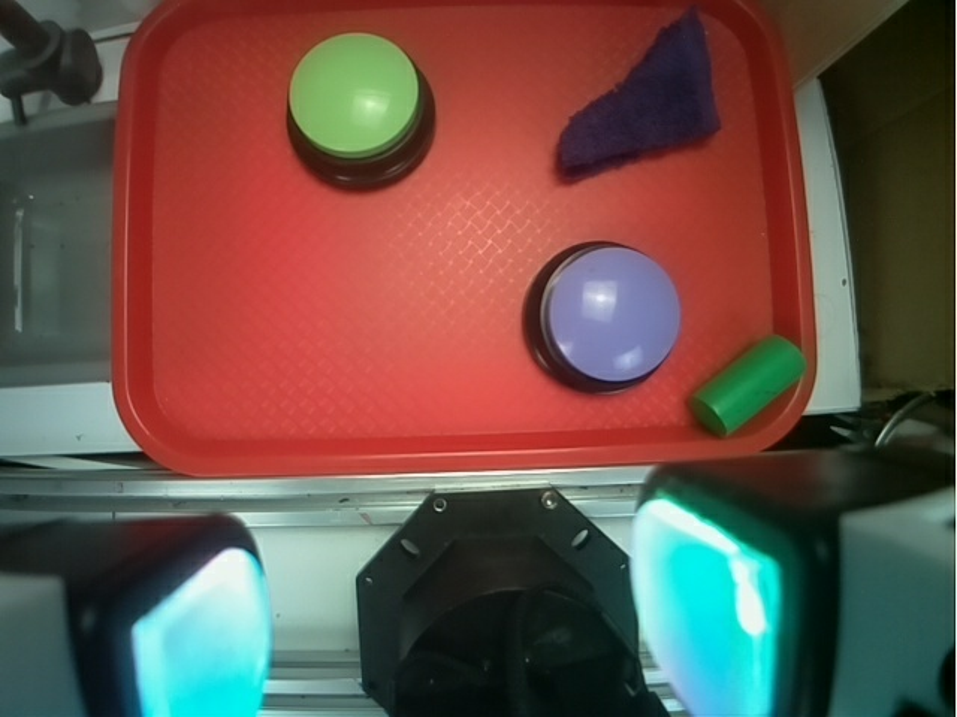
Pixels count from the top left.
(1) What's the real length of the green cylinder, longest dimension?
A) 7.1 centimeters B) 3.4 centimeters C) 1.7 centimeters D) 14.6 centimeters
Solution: A) 7.1 centimeters
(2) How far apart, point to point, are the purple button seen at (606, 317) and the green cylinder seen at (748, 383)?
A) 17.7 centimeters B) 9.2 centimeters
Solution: B) 9.2 centimeters
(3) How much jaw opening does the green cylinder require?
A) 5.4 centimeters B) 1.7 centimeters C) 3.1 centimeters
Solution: C) 3.1 centimeters
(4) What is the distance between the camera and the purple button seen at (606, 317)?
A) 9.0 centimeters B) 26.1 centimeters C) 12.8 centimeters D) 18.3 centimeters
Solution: B) 26.1 centimeters
